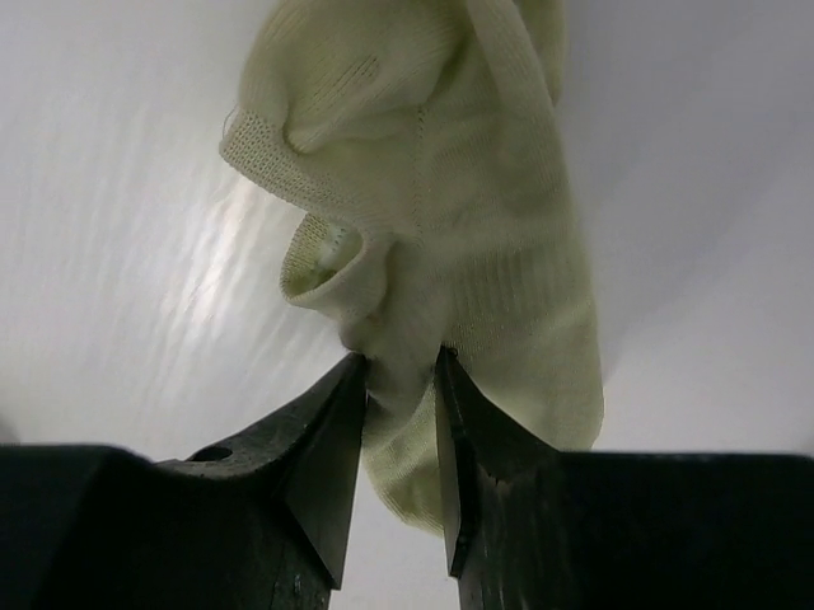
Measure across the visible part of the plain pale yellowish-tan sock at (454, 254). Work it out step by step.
True size: about 7.5 cm
Opposite edges: (282, 274), (580, 241)
Size in pixels = sqrt((580 - 282)^2 + (274 - 241)^2) = 300 px
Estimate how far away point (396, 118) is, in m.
0.111
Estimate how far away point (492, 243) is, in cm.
12.3
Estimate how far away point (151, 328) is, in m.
0.139
